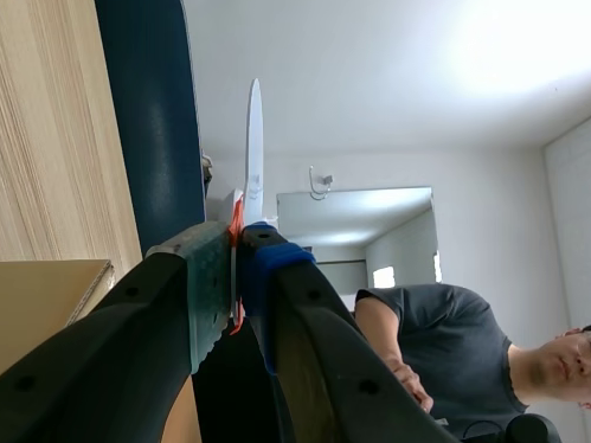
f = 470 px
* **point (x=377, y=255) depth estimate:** 3.49m.
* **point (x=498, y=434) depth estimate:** 1.06m.
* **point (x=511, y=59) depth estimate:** 1.79m.
